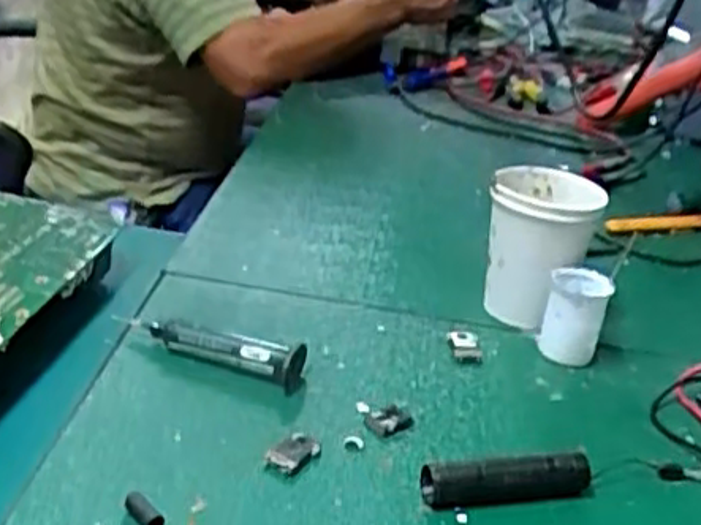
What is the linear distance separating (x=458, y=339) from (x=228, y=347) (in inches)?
5.85

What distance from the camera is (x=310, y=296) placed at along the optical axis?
24.58 inches

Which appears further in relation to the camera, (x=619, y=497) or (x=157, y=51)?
(x=157, y=51)

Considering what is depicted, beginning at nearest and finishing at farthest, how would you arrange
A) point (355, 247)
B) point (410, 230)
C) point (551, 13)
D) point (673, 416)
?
point (673, 416) → point (355, 247) → point (410, 230) → point (551, 13)

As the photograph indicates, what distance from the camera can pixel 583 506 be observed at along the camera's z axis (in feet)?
1.530

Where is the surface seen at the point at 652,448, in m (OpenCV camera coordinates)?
(0.164, 0.101, 0.515)

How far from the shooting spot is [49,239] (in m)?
0.573

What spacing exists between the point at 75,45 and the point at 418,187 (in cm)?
54.0

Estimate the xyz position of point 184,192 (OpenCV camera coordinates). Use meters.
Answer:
(-0.226, -0.096, 1.286)

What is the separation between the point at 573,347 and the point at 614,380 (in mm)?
32

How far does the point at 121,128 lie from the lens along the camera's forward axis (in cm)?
118.8

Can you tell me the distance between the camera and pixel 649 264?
2.462 ft

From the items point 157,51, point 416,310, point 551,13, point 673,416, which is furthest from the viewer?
point 551,13

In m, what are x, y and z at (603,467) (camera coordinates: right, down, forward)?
(0.129, 0.105, 0.486)

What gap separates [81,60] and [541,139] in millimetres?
558

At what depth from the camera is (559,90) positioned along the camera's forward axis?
3.798ft

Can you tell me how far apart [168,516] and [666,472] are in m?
0.258

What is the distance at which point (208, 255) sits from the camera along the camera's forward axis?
66.4 centimetres

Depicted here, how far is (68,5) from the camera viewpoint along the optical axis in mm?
1128

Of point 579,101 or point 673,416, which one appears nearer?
point 673,416

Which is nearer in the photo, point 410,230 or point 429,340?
point 429,340

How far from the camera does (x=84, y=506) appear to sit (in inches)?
16.34

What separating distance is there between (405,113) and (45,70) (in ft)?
1.626
